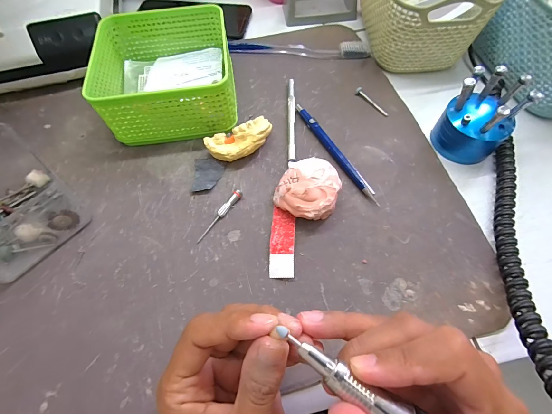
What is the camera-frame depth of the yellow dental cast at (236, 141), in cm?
28.1
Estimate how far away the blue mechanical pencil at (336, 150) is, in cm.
28.7
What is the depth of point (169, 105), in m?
0.274
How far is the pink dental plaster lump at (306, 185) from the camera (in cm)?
25.7
